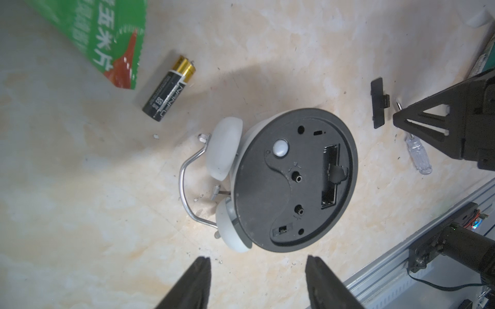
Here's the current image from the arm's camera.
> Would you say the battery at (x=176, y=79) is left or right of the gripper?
left
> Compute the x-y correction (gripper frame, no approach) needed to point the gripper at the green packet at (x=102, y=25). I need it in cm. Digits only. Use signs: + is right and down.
(-7.1, -10.6)
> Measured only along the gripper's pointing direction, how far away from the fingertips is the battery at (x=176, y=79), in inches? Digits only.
3.0
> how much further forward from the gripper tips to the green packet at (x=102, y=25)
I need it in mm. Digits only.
38
